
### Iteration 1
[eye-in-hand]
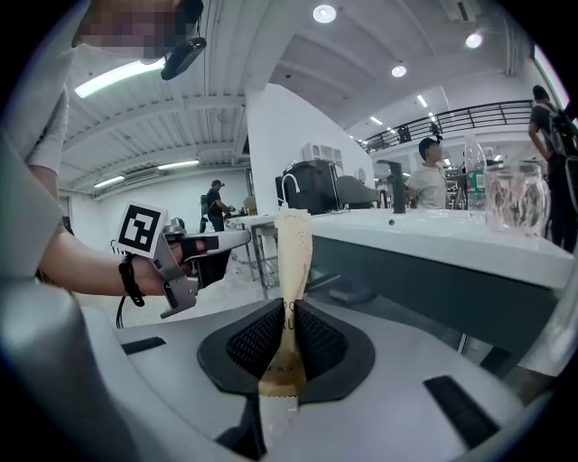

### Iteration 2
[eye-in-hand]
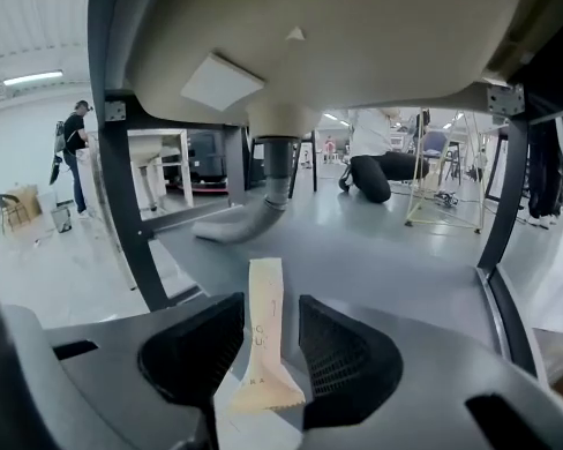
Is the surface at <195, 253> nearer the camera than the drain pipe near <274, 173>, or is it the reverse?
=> drain pipe near <274, 173>
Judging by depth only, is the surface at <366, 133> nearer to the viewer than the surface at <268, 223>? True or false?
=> false
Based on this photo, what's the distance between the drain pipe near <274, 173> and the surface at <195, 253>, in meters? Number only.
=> 0.21
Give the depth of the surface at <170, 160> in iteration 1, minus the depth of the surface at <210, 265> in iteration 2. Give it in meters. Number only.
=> 2.23
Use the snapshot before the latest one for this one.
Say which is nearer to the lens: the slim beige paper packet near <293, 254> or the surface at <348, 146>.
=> slim beige paper packet near <293, 254>
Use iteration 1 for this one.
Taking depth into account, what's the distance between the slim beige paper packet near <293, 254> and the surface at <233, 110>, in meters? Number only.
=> 2.97
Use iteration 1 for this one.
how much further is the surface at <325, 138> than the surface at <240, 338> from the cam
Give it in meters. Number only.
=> 2.69
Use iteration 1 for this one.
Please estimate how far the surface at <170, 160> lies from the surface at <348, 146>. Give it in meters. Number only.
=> 4.54
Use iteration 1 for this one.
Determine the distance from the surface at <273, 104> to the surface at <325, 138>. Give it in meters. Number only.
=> 1.38
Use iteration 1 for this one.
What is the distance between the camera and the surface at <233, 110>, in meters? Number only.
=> 1.86
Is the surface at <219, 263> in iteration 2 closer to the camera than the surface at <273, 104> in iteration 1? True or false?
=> true
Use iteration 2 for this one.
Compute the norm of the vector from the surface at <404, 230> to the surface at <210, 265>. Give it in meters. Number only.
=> 0.73
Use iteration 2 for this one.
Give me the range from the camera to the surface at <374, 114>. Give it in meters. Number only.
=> 0.98
